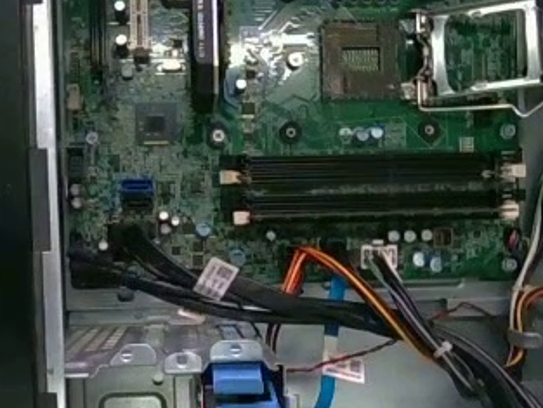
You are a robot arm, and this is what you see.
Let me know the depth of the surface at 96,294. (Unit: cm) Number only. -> 36.4
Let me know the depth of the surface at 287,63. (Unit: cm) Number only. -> 37.7
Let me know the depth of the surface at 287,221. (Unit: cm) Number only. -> 36.6
